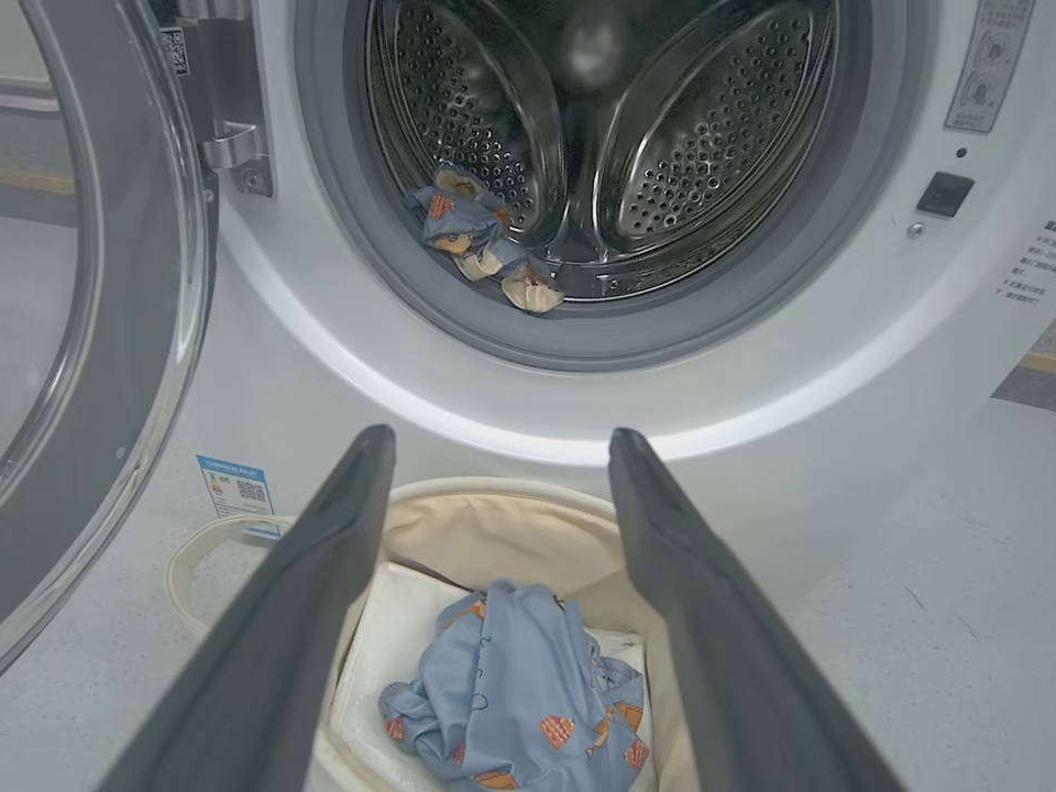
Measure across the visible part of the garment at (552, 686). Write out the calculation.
Physical span ≈ 20.1 cm
Edges: (387, 686), (642, 686)
Span in the image = 642 − 387 = 255 px
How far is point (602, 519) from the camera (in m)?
0.455
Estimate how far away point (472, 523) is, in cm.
46.7
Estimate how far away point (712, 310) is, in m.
0.365
